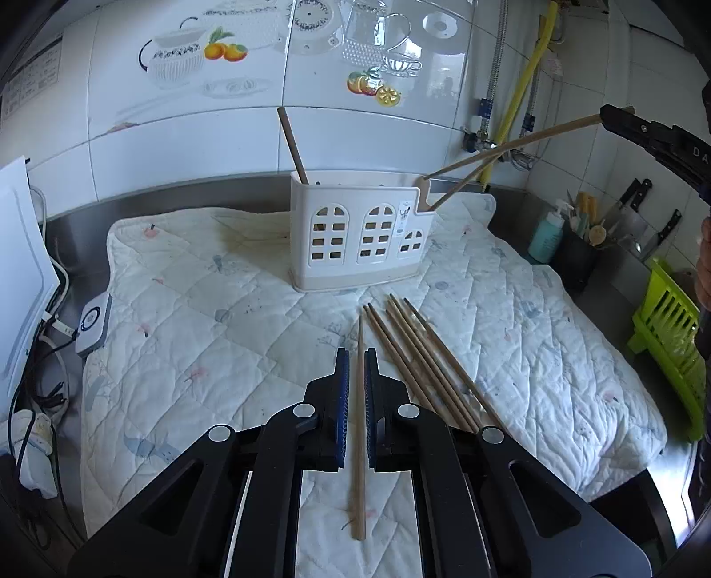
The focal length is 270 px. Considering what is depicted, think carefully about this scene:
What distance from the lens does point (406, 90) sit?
0.38 meters

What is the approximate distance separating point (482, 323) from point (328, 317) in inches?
8.17

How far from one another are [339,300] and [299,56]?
368 millimetres

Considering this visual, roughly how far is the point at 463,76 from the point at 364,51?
0.693ft

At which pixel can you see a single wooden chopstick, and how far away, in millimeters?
(359,467), 188 millimeters

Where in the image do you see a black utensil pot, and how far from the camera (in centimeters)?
(578, 262), 46.9 centimeters

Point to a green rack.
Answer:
(667, 338)

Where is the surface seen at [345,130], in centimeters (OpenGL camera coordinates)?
(-2.1, 25.9, -39.8)

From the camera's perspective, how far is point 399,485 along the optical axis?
0.18 m

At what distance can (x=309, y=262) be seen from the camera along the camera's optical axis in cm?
32.8

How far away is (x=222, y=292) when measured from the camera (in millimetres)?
325

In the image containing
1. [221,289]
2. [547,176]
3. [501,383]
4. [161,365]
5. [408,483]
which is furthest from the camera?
[547,176]

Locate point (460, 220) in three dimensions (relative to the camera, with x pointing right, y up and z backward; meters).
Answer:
(0.228, 0.149, -0.568)

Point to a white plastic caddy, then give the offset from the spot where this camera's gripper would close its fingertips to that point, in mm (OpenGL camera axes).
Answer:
(356, 240), offset (-2, 91, -197)

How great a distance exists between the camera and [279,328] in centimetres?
29.5

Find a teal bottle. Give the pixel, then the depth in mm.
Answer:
(549, 236), 519 mm

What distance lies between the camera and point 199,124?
30.1 cm

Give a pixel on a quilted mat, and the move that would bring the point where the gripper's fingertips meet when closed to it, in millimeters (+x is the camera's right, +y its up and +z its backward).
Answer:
(200, 338), offset (-173, -22, -132)

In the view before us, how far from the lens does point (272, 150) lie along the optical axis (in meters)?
0.38

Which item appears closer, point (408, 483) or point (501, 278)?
point (408, 483)

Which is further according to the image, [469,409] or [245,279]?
[245,279]

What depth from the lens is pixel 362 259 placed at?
350 mm

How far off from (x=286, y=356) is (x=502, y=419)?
0.771 ft
